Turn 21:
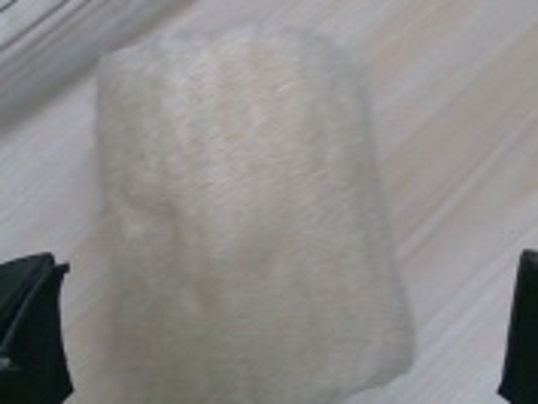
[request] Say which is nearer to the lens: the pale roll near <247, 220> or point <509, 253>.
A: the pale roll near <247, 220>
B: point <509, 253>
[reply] A
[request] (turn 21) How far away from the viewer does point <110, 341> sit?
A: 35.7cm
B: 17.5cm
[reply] B
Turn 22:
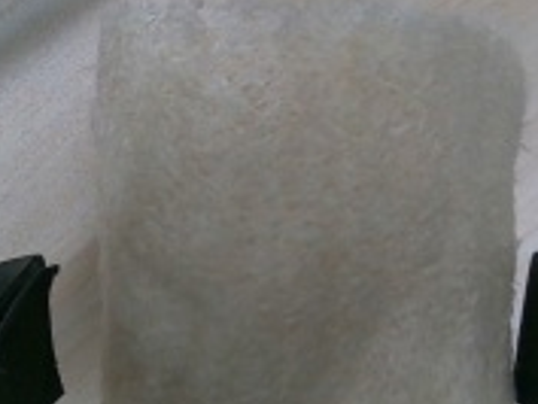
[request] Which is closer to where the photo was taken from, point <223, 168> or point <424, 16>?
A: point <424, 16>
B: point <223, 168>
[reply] B
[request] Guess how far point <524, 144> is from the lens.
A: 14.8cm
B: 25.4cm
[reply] A
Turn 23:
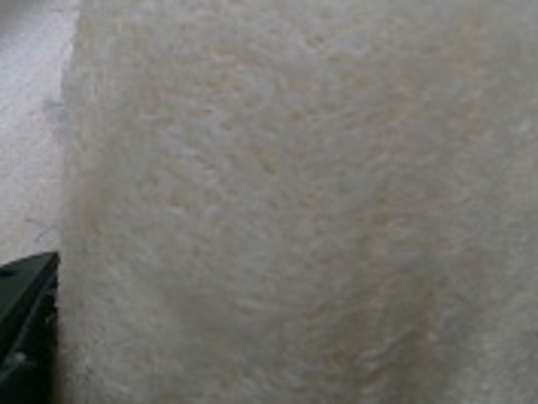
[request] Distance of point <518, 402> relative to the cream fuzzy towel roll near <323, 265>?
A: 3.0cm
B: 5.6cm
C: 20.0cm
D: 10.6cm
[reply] A
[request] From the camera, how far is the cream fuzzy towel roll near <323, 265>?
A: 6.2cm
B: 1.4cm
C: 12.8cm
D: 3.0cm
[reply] A
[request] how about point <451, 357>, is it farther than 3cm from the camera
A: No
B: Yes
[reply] B
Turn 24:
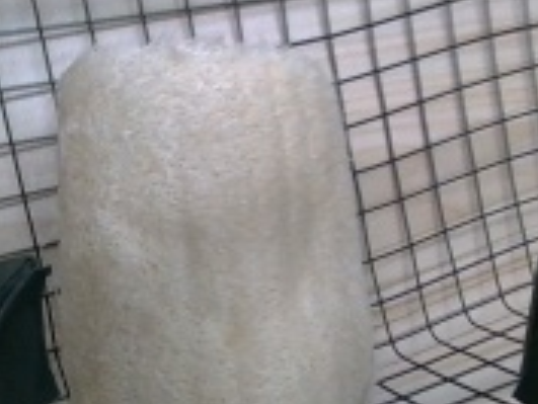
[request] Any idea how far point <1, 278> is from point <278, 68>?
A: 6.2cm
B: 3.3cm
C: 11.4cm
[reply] A
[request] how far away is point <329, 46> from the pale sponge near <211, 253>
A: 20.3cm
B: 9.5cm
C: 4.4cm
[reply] B
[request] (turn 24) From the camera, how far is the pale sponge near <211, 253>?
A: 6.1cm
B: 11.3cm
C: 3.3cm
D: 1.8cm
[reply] B
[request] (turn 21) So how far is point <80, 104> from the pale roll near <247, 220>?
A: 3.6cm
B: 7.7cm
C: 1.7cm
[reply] B
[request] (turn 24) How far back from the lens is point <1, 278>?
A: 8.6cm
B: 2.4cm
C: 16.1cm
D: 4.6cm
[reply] A
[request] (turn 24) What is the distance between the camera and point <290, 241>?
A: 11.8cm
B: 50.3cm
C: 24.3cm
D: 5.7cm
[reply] A
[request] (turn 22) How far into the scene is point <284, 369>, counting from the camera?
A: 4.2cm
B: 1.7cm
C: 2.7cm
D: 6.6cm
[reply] D
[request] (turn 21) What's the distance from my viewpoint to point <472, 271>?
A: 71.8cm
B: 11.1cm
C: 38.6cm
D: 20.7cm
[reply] D
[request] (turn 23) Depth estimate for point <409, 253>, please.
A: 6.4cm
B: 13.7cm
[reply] A
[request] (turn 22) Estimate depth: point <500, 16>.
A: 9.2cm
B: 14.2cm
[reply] B
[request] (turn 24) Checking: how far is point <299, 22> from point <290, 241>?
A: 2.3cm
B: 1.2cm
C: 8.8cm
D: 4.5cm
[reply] C
